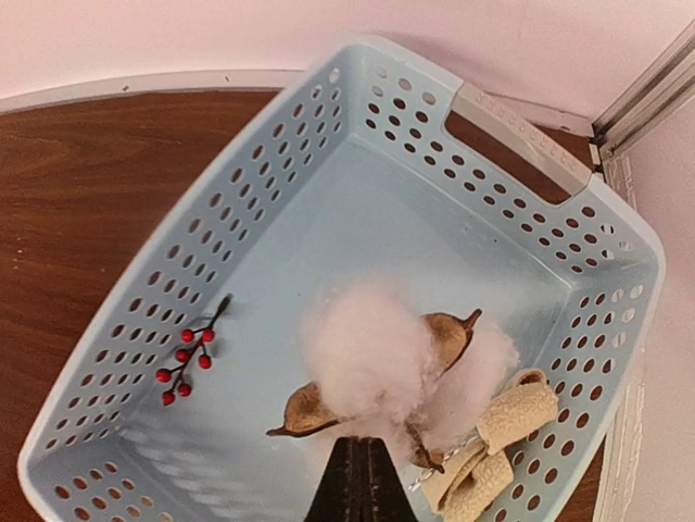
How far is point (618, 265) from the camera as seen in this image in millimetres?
176

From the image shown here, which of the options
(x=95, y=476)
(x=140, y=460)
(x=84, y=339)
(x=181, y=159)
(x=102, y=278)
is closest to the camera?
(x=84, y=339)

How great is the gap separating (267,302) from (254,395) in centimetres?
5.6

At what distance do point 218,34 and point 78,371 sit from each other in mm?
249

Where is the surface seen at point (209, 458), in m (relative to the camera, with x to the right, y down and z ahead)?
(-0.087, 0.120, 0.188)

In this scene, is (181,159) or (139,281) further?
(181,159)

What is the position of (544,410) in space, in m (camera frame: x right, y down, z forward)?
(0.094, 0.074, 0.153)

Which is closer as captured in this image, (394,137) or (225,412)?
(225,412)

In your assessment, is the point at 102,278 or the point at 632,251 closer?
the point at 632,251

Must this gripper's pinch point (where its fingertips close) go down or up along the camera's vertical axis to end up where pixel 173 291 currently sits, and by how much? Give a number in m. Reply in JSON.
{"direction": "up", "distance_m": 0.038}

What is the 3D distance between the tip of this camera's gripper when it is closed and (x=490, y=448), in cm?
9.9

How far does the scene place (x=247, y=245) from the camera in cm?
21.3

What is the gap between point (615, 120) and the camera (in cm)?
26.3

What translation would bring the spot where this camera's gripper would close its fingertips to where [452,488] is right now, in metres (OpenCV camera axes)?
(0.050, 0.065, 0.070)

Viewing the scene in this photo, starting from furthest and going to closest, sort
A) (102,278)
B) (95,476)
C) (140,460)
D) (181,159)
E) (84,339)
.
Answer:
(181,159), (102,278), (140,460), (95,476), (84,339)

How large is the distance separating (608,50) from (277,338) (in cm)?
31.4

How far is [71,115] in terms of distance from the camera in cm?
24.7

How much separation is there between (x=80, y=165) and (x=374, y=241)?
24.2 cm

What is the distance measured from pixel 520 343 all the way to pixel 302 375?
0.137 meters

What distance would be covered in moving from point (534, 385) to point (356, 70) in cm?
19.2

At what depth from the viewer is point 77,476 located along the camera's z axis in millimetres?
133

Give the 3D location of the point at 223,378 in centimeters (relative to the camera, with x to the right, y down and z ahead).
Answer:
(-7.7, 7.1, 20.1)

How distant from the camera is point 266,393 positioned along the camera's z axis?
20.1 centimetres

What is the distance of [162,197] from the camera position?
0.760 feet

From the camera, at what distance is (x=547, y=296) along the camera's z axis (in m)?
0.223

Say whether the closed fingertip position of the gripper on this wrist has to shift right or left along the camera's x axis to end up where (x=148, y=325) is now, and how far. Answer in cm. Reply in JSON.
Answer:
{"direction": "left", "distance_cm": 10.3}

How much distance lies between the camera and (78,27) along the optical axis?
0.670 feet
